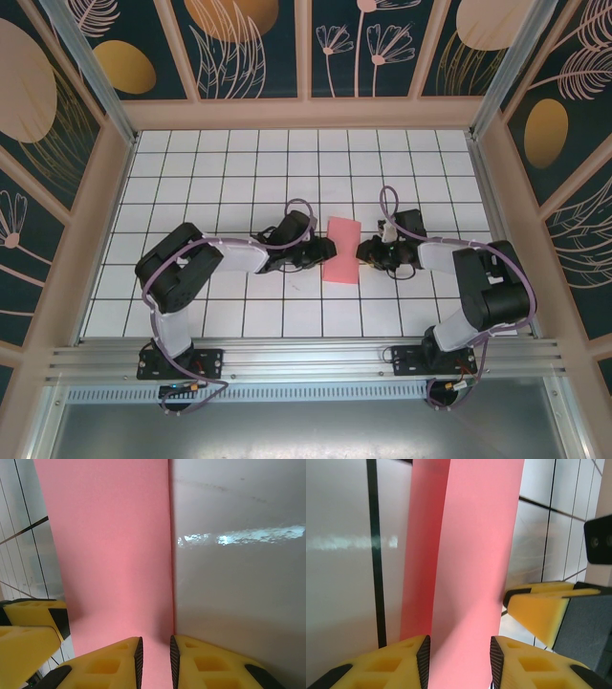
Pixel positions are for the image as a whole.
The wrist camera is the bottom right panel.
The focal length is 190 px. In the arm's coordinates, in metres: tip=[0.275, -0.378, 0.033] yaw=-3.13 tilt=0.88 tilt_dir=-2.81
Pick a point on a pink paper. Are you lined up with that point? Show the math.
Pink paper: at (473, 554)
Spot straight below the gripper: (437, 632)
Gap right in the image ≈ 0.032 m
Gap up in the image ≈ 0.041 m
Image right, in the arm's axes = (cos(yaw), sin(yaw)) = (cos(-3.13), sin(-3.13)) = (-1.000, -0.012)
Image up, in the arm's axes = (-sin(yaw), cos(yaw)) = (0.012, -1.000)
Move = gap right · image right + gap up · image up = 0.032 · (-1.000, -0.012) + 0.041 · (0.012, -1.000) = (-0.032, -0.041) m
New position = tip + move = (0.275, -0.378) + (-0.032, -0.041) = (0.243, -0.419) m
Distance to move = √((-0.032)² + (-0.041)²) = 0.052 m
Lined up (within 0.02 m)? 0.052 ≥ 0.02, so no
